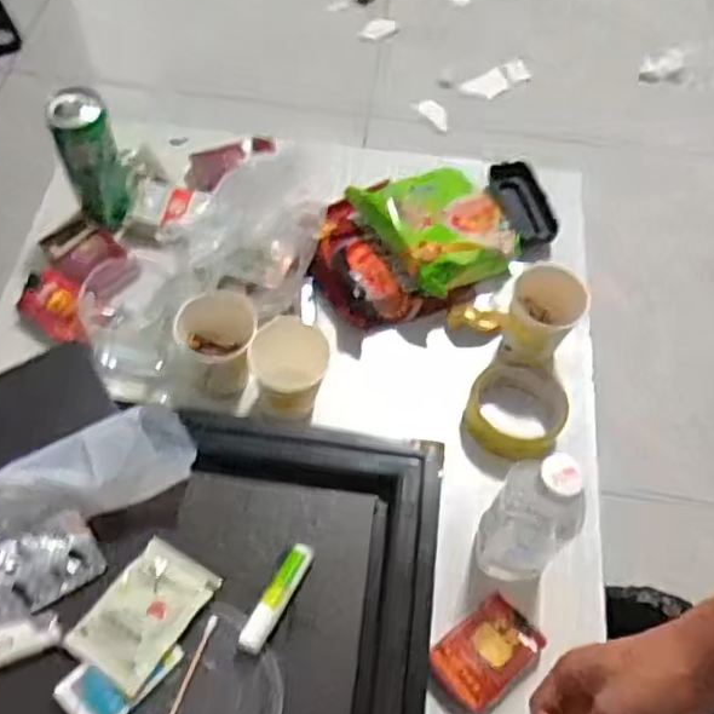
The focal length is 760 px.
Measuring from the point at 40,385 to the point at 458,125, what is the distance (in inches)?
48.61

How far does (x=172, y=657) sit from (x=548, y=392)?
1.313 ft

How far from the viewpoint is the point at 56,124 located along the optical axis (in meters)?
0.71

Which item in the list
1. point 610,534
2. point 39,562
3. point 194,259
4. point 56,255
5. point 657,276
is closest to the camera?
point 39,562

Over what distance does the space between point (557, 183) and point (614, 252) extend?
0.76 meters

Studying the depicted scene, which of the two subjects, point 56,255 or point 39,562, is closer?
point 39,562

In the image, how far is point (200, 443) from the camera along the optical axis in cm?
62.7

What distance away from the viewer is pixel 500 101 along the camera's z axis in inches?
66.71

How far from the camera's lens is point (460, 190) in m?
0.82

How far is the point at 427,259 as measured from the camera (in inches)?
29.07

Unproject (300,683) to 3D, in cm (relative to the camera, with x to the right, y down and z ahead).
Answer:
(-4.1, 23.5, 54.4)

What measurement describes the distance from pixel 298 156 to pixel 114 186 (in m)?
0.19

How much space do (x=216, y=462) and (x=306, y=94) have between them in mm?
1340

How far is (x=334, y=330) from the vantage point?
75.7 cm

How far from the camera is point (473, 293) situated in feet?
2.67

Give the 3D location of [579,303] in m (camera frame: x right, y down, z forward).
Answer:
(0.215, -0.052, 0.746)

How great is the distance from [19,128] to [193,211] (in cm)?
107.3

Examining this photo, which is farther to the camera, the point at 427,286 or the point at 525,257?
the point at 525,257

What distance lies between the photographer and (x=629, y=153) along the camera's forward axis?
5.063 ft

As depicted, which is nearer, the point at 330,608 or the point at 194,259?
the point at 330,608

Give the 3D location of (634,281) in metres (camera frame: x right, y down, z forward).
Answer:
(0.559, -0.152, 1.558)

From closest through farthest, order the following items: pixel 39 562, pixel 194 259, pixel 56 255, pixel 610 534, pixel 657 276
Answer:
pixel 39 562 < pixel 194 259 < pixel 56 255 < pixel 610 534 < pixel 657 276

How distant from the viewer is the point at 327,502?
616mm
